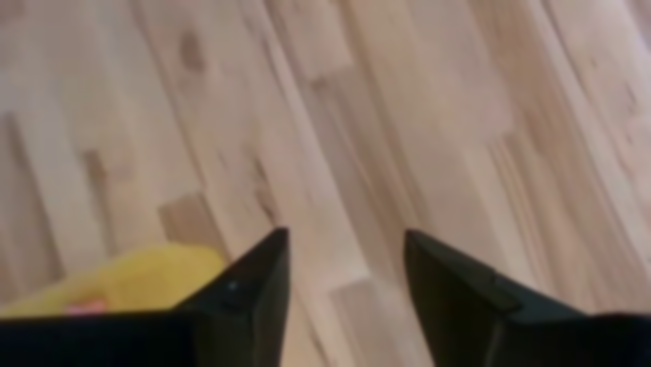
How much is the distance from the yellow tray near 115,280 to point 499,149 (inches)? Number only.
11.6
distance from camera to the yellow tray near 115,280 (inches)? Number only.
10.3
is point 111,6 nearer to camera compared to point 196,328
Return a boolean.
False
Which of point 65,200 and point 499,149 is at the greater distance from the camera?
point 65,200
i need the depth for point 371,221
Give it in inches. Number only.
9.5
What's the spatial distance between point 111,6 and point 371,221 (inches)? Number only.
10.4
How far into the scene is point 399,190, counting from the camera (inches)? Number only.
9.4
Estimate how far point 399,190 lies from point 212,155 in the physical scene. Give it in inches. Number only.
5.4
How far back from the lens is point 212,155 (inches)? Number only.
10.1
